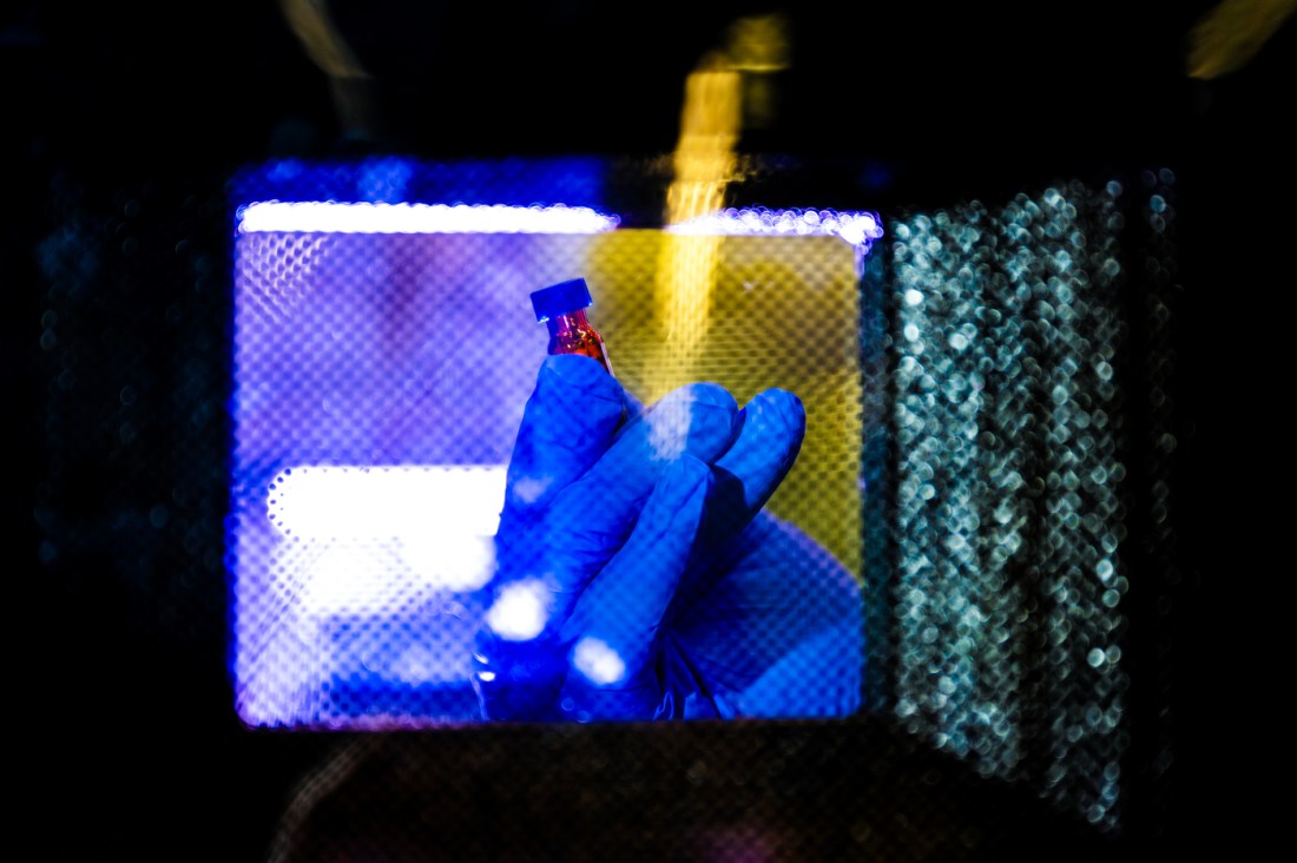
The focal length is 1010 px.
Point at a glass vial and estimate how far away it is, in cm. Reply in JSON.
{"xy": [570, 321], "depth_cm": 21.7}
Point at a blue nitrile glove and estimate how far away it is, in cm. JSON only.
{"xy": [658, 562], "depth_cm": 21.7}
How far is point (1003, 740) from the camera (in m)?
0.214
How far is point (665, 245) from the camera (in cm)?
21.6
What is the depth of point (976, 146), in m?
0.205
